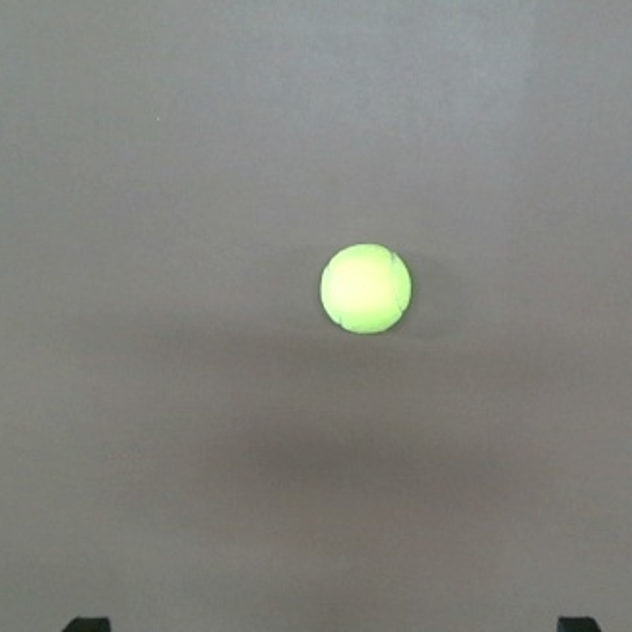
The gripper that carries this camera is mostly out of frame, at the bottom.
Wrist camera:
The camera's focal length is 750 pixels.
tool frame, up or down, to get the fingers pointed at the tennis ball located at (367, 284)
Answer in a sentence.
To aim directly at the tennis ball located at (367, 284), the end effector must shift, in its own frame, up.
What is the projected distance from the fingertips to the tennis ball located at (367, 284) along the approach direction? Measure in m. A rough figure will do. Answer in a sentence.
Only counting the approach direction, the tennis ball located at (367, 284) is forward of the fingertip plane by 0.36 metres.
